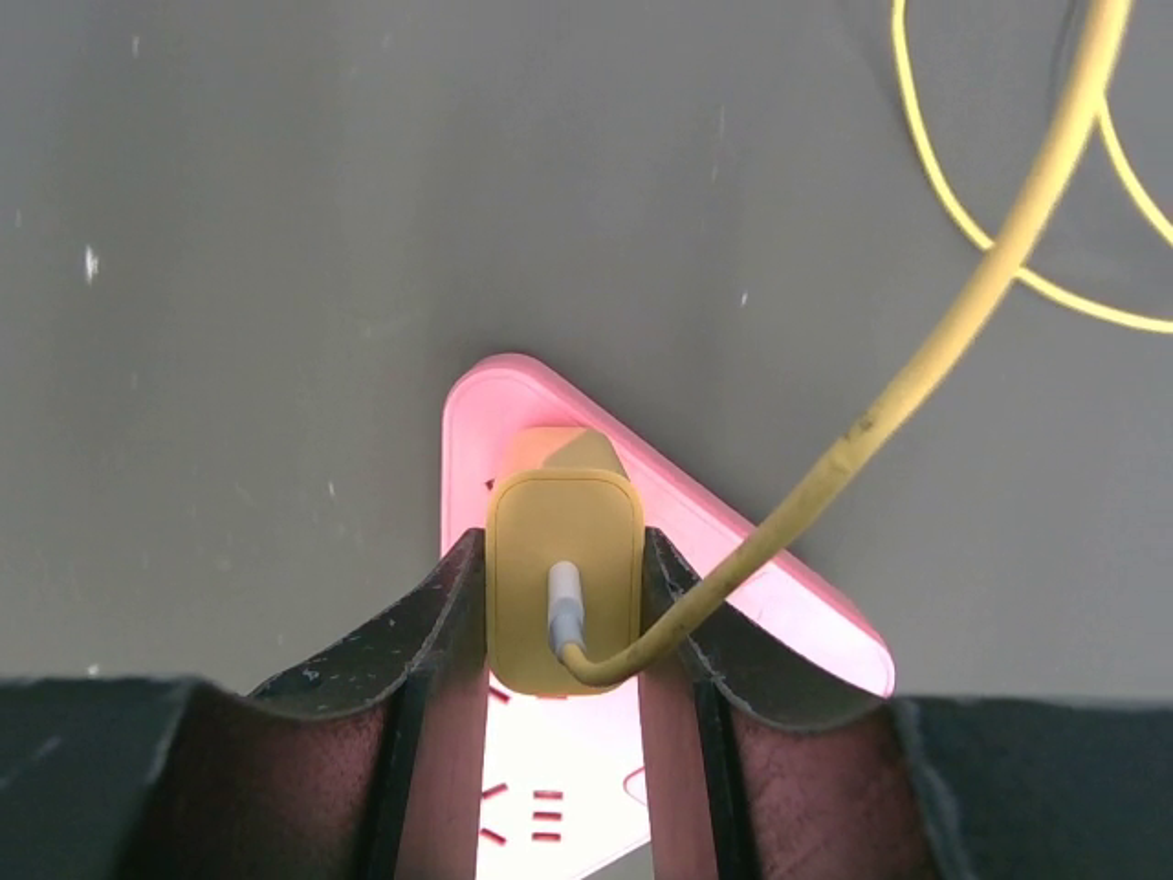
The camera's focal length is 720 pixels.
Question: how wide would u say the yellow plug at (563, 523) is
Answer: 1.1 inches.

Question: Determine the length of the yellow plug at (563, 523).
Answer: 2.2 inches.

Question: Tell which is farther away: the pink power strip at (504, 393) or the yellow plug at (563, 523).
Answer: The pink power strip.

